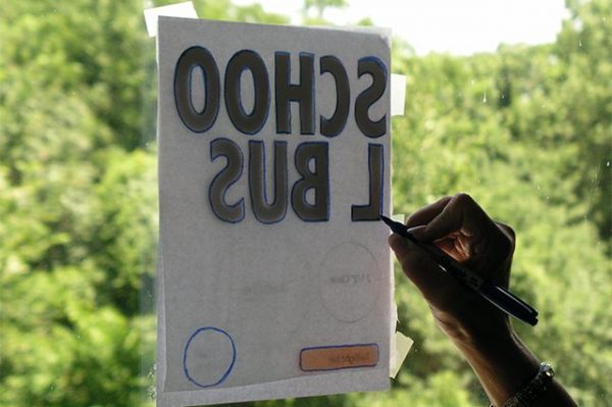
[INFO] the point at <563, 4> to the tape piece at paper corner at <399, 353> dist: 13 inches
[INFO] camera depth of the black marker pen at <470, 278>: 28 inches
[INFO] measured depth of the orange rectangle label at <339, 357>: 29 inches
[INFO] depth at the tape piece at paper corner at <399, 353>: 31 inches
